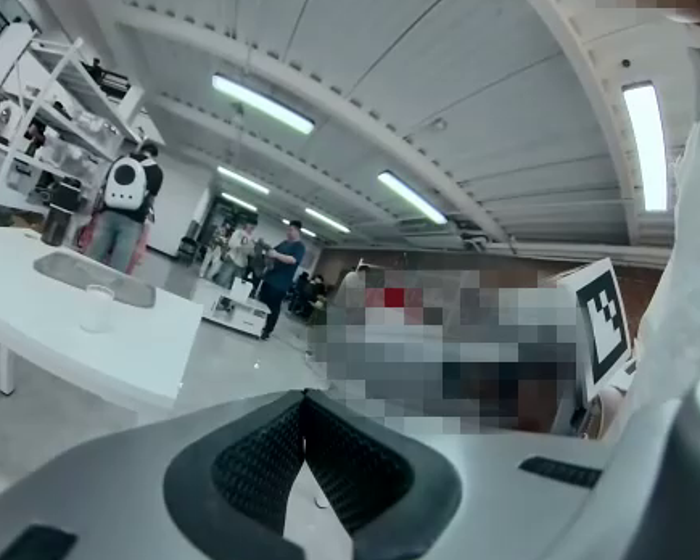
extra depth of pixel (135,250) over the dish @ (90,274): 1.3 meters
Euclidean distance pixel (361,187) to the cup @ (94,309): 4.5 meters
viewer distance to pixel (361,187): 4.4 meters
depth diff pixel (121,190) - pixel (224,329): -1.5 meters
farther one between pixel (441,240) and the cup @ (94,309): pixel (441,240)
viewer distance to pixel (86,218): 2.0 meters
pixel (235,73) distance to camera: 2.1 meters
